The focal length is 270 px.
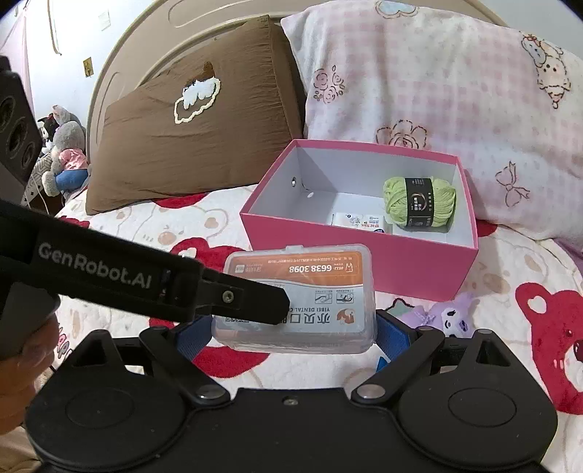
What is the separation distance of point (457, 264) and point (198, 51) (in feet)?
2.141

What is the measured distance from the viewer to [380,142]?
41.8 cm

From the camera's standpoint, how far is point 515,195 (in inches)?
12.83

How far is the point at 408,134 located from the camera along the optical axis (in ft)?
1.309

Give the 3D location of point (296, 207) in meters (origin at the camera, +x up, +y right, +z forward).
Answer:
(0.080, 0.011, 0.483)

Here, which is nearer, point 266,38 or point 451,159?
point 451,159

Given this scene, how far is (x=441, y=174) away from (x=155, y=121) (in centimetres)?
62.2

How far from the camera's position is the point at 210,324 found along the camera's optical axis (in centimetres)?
12.1

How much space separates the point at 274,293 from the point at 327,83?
17.44 inches

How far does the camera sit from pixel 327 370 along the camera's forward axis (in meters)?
0.285

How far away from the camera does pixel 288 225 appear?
12.16 inches

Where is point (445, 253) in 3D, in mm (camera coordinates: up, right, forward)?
(-2, 164, 253)

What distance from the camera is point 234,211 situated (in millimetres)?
502

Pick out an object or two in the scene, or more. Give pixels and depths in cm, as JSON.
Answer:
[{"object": "box", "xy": [361, 251], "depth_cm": 13.1}]

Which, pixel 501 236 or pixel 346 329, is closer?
pixel 346 329

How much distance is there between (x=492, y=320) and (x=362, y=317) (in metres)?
0.287

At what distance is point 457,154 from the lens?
0.369 meters

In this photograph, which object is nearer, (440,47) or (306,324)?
(306,324)
